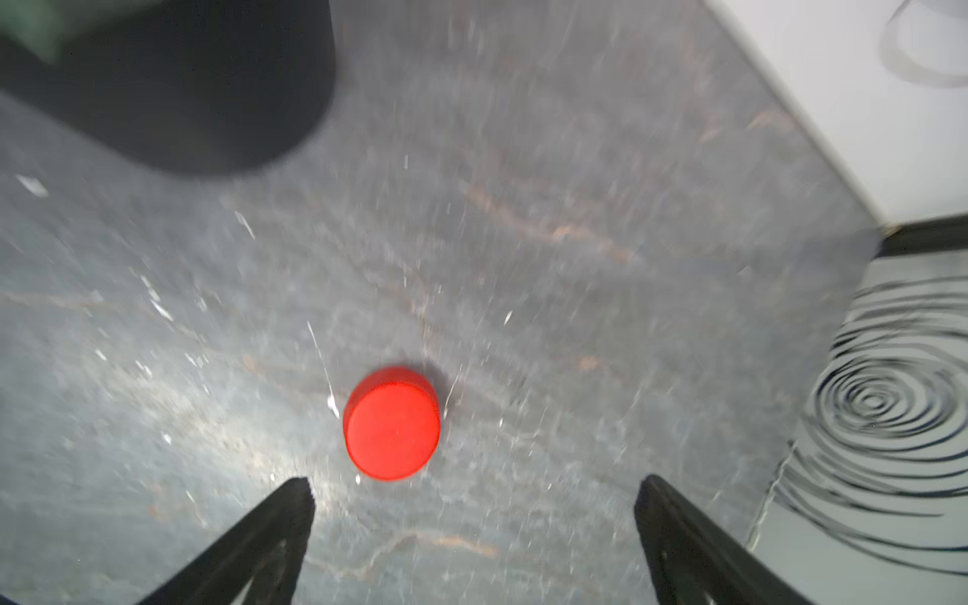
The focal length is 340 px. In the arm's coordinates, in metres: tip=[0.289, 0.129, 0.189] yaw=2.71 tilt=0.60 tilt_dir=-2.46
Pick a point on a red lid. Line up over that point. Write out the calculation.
Red lid: pixel (391, 417)
Where the gripper would land: (415, 394)
Offset right in the image ≈ -0.015 m
Offset up in the image ≈ -0.015 m
Image right, in the arm's axes = (cos(yaw), sin(yaw)) = (cos(2.71), sin(2.71)) = (-0.908, 0.418)
Image up, in the arm's axes = (-sin(yaw), cos(yaw)) = (-0.418, -0.908)
Move = offset right × image right + offset up × image up = -0.015 × (-0.908, 0.418) + (-0.015) × (-0.418, -0.908) = (0.020, 0.007) m
New position = tip + move = (0.289, 0.129) + (0.020, 0.007) = (0.309, 0.136) m
Distance to move = √(0.020² + 0.007²) = 0.021 m
Lined up already (within 0.02 m)? 0.021 ≥ 0.02, so no
